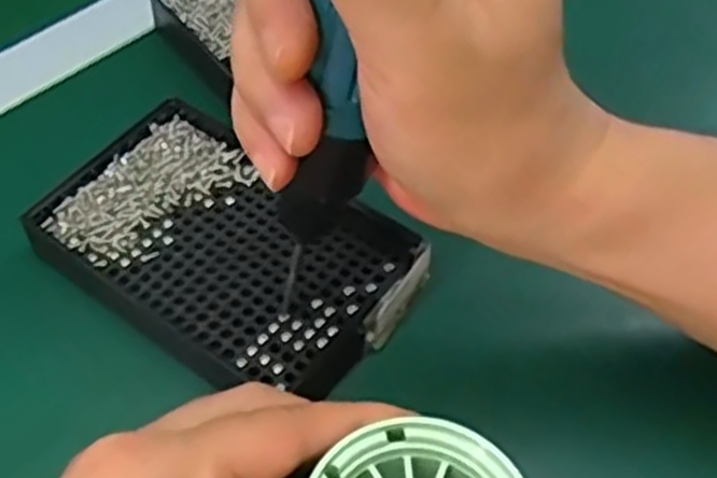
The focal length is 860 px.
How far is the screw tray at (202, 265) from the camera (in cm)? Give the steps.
Edges: (83, 164), (380, 348)
Actual size ≈ 13.9 cm
Size in pixels = √((380 − 83)² + (348 − 164)²) = 349 px
Distance = focal length × actual size ÷ size in pixels = 860 × 13.9 ÷ 349 = 34.3 cm
